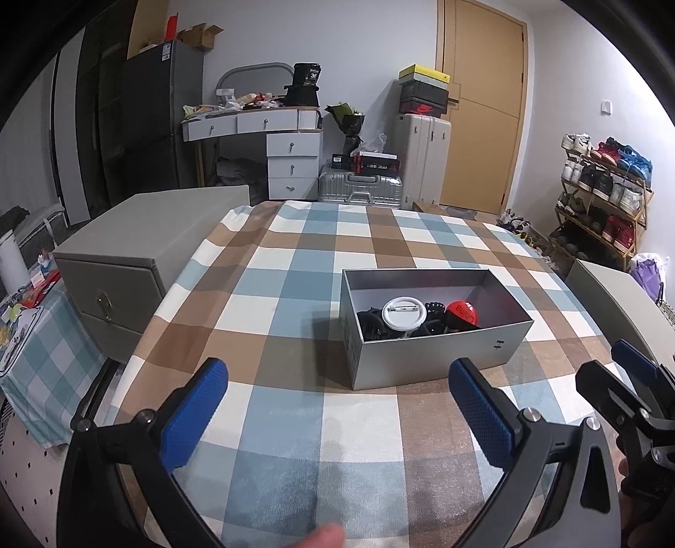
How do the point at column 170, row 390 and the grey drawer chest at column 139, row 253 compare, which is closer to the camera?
point at column 170, row 390
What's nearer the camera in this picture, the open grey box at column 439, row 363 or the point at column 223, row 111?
open grey box at column 439, row 363
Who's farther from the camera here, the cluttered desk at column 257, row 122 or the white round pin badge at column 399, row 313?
cluttered desk
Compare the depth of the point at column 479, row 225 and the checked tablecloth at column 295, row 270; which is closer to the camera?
checked tablecloth at column 295, row 270
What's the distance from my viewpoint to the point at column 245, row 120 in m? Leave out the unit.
1.290
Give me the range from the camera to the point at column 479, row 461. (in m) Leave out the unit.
0.154
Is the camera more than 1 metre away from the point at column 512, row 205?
yes
